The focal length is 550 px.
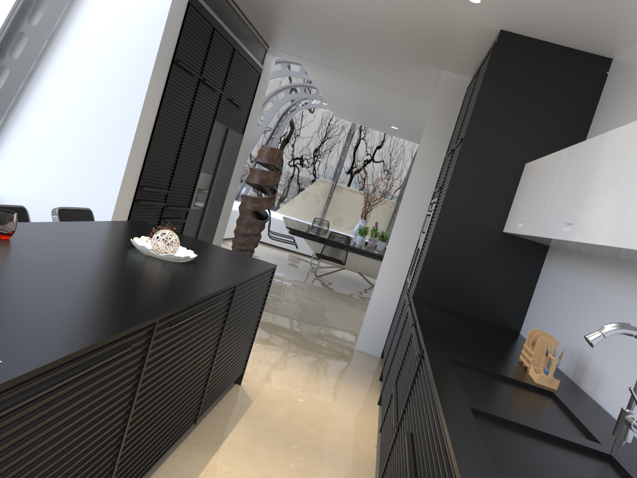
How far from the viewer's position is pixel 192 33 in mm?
4637

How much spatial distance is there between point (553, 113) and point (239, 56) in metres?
3.28

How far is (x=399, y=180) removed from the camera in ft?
40.3

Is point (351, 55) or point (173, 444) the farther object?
point (351, 55)

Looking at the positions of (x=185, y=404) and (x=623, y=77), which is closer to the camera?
(x=185, y=404)

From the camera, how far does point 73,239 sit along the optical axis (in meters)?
2.55

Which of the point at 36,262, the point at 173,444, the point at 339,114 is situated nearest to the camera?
the point at 36,262

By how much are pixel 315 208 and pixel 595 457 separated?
1081 cm

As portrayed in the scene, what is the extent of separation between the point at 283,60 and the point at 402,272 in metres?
4.54

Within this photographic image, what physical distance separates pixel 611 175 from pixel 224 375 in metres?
2.22

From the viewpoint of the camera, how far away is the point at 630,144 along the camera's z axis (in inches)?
85.4

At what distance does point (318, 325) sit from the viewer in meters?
6.15

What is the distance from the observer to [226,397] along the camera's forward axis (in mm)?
3472

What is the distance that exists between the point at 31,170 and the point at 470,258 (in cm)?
349

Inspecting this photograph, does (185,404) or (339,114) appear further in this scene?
(339,114)

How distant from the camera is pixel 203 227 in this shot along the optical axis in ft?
20.7

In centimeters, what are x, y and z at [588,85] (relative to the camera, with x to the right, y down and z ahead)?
(190, -108, 390)

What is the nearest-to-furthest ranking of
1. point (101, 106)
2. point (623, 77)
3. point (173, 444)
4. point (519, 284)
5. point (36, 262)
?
point (36, 262)
point (173, 444)
point (623, 77)
point (519, 284)
point (101, 106)

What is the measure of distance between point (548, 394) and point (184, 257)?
1809 mm

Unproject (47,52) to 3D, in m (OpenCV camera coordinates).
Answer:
(-2.13, -1.47, 4.35)

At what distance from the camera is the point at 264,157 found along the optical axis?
24.8 feet

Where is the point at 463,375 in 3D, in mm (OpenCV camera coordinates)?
(612, 575, 2324)

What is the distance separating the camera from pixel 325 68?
6.86m
